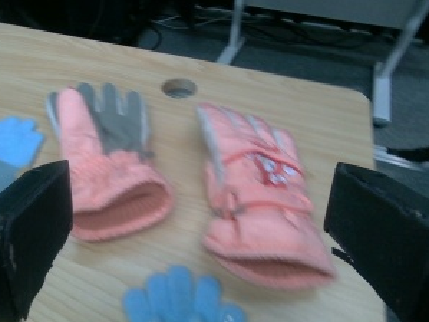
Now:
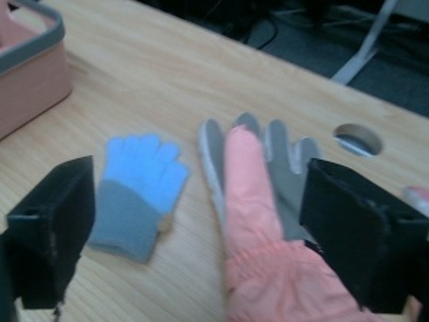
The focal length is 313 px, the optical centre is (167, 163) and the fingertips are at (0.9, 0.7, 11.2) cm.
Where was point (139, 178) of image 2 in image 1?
out of view
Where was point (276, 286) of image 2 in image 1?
[94, 182]
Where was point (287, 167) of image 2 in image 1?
[115, 112]
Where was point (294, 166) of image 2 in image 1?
[121, 110]
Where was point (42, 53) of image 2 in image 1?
out of view
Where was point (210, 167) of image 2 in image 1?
[55, 125]
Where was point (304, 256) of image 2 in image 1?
[117, 161]
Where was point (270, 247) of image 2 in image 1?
[93, 161]
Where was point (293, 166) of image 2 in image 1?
[120, 111]
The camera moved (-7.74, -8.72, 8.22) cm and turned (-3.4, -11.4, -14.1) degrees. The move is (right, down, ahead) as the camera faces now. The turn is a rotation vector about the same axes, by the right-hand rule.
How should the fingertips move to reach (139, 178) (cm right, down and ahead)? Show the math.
Match in image 1: out of view, so can't triangulate
Depth by eye ≈ 29.0 cm
Right of the camera = (x - centre x) · depth / focal length = (139 - 167) · 29.0 / 313 = -2.6 cm
Down from the camera = (y - centre y) · depth / focal length = (178 - 163) · 29.0 / 313 = 1.4 cm
From the fingertips = (right, down, depth) - fingertips = (-2.6, 1.4, 29.0) - (0.9, 0.7, 11.2) = (-3.5, 0.7, 17.8) cm
Is that point where the fingertips would close? no
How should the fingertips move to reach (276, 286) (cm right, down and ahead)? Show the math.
Match in image 1: (94, 182)
Lens distortion: small
With the camera's turn undone = (94, 182) rotated by (3.4, 11.4, 14.1) degrees = (157, 153)
Disparity in y = 153 - 286 = -133 px
Pixels from centre = 153 - 163 = -10 px
Depth = (focal length · move down - pixels from centre · move ahead) / disparity = (313 · (-8.72) - (-10) · 8.22) / (-133) = (-2729.36 - (-82.2)) / (-133) = -2647.16 / (-133) = 19.9 cm
Right of the camera = (x - centre x) · depth / focal length = (276 - 167) · 19.9 / 313 = 6.9 cm
Down from the camera = (y - centre y) · depth / focal length = (286 - 163) · 19.9 / 313 = 7.8 cm
From the fingertips = (right, down, depth) - fingertips = (6.9, 7.8, 19.9) - (0.9, 0.7, 11.2) = (6.0, 7.1, 8.7) cm
Is that point where the fingertips would close? no
